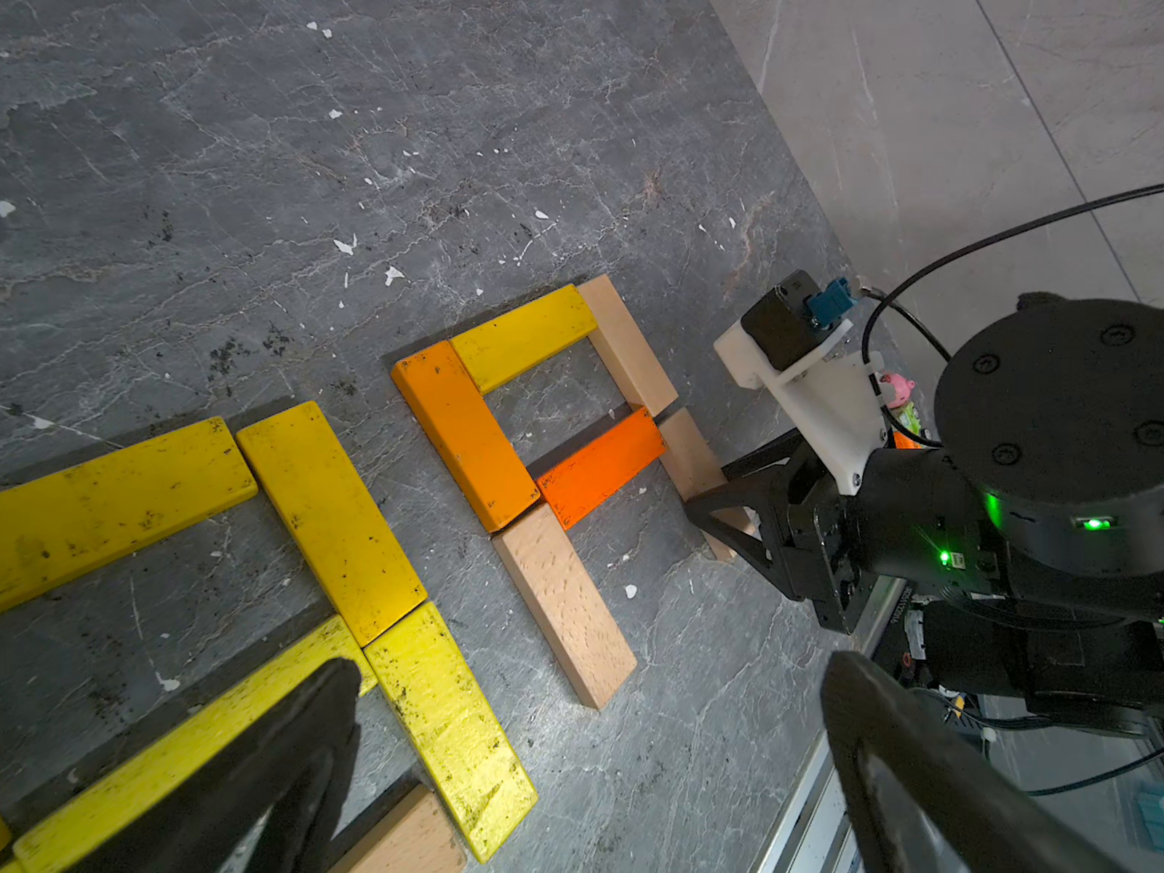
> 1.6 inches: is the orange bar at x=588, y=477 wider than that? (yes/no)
No.
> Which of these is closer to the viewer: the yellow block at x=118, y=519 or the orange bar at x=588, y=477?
The yellow block.
